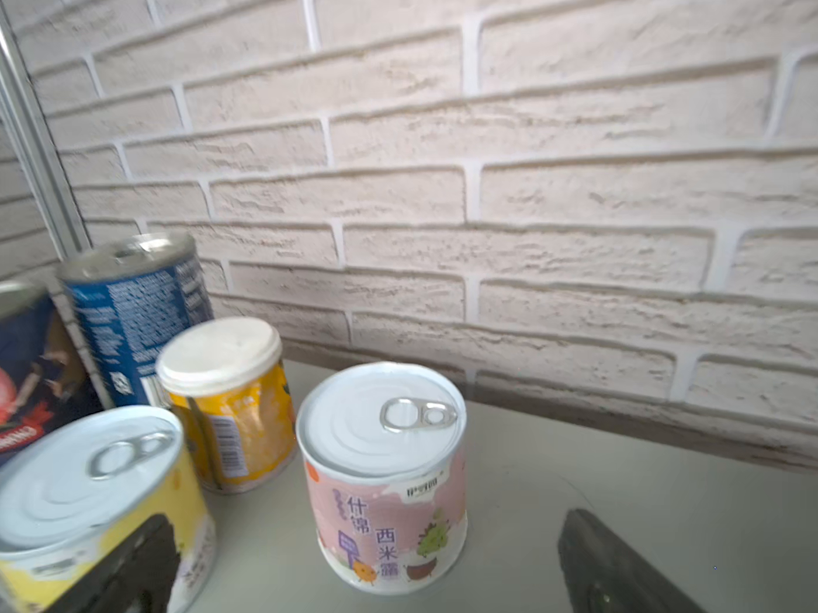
Centering the tool tip on the can at (384,418) calls for a sideways translation of 0.010 meters to the right.
The approach depth from the fingertips to the can at (384,418) is about 0.073 meters.
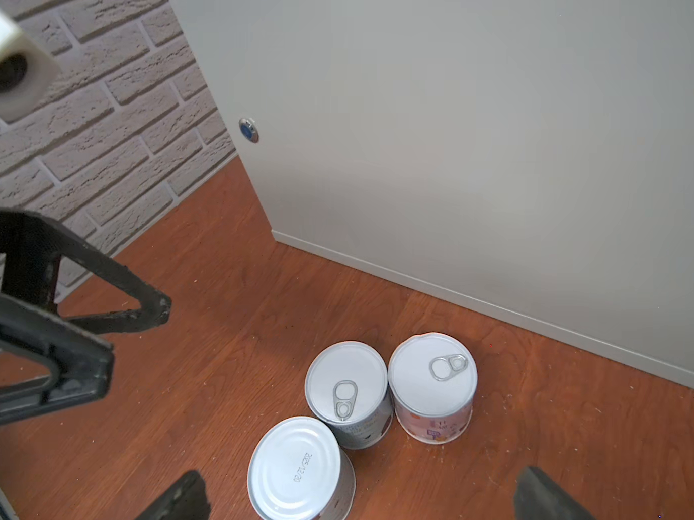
Centering the tool tip on the white-ended can at (300,470) calls for a sideways translation of 0.043 meters to the left.
The approach depth from the fingertips to the white-ended can at (300,470) is about 0.116 meters.
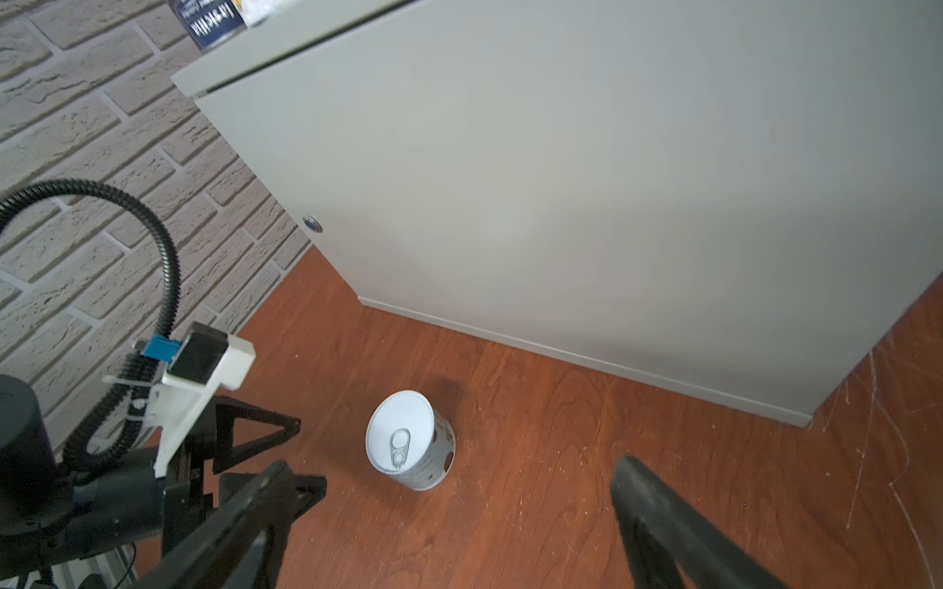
Centering the tool tip on the can at (410,436) calls for a sideways translation of 0.037 meters to the left.
The approach depth from the fingertips to the can at (410,436) is about 0.162 meters.
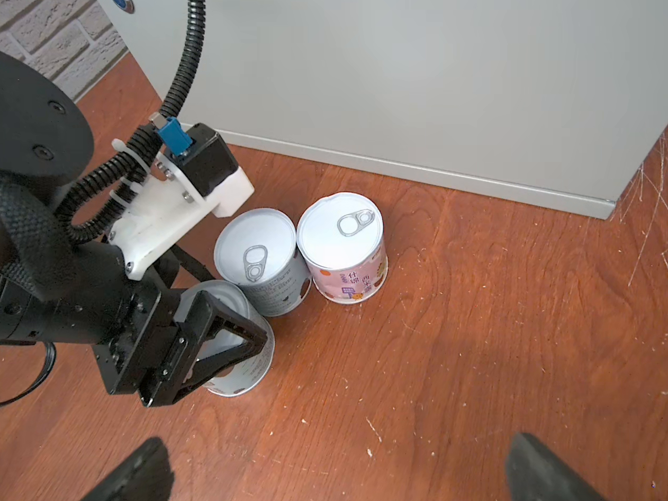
Centering the tool tip on the white-ended can at (258,260) calls for a sideways translation of 0.065 meters to the left.
The approach depth from the fingertips to the white-ended can at (258,260) is about 0.209 meters.
